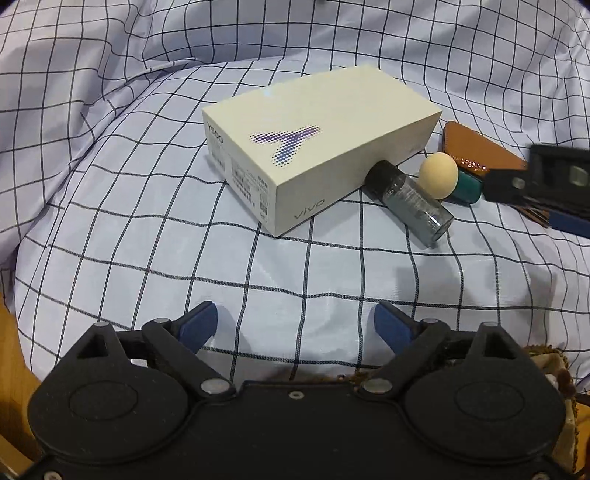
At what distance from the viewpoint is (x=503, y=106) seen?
30.5 centimetres

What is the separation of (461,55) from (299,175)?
0.368m

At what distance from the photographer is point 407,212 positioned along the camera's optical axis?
177 mm

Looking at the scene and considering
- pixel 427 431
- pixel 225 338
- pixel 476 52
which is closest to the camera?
pixel 427 431

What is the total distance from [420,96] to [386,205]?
0.117 meters

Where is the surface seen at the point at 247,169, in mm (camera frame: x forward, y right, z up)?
(154, -29, 41)

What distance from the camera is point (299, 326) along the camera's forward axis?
14.5 cm

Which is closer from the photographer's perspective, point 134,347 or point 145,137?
point 134,347

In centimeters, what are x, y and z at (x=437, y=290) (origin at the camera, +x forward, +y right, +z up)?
(15.9, 9.0, -3.3)

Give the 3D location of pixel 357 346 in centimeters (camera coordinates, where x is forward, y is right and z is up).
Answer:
(13.9, 3.3, -5.8)

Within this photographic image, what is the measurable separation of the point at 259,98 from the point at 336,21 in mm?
257

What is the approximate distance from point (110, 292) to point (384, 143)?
0.720ft

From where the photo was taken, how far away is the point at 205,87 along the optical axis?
280mm

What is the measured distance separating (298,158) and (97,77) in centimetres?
28.6

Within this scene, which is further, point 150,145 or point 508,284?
point 150,145

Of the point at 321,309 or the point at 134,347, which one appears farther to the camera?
the point at 321,309

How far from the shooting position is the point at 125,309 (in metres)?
0.149

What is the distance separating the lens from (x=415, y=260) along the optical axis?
0.172 meters

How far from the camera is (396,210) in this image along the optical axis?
18.5 centimetres

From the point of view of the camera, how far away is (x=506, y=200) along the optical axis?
107 mm

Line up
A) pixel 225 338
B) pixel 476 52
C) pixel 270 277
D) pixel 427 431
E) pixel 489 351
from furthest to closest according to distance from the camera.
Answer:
pixel 476 52 > pixel 270 277 > pixel 225 338 > pixel 489 351 > pixel 427 431

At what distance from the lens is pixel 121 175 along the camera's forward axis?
0.199 meters

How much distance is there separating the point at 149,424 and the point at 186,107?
29.4 centimetres
